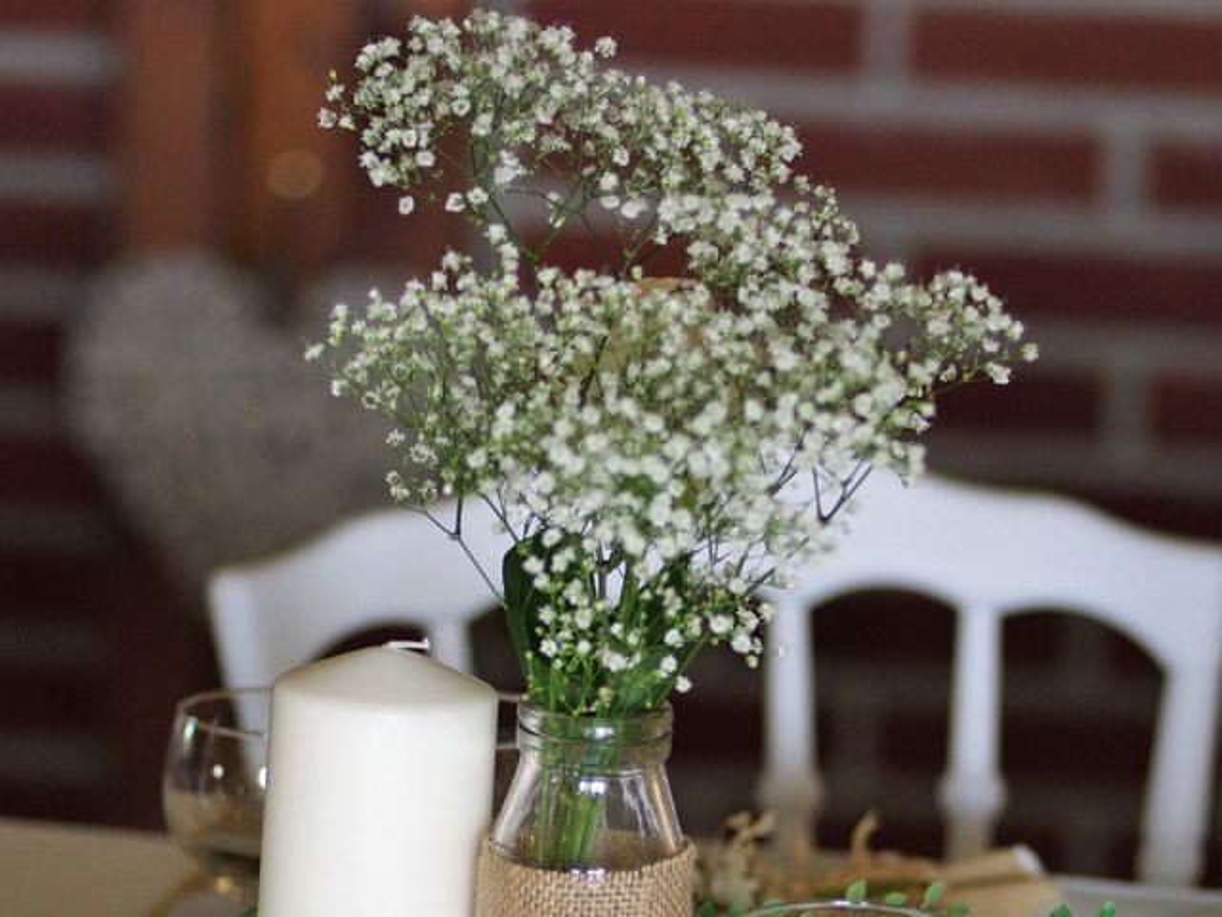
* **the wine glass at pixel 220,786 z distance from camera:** 1.2 meters
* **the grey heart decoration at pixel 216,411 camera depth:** 1.9 meters
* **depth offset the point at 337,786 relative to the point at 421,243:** -0.9 meters
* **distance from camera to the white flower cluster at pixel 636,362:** 1.0 meters
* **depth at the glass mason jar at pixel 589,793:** 1.0 meters
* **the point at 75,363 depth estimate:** 2.0 meters
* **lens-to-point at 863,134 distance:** 1.8 meters
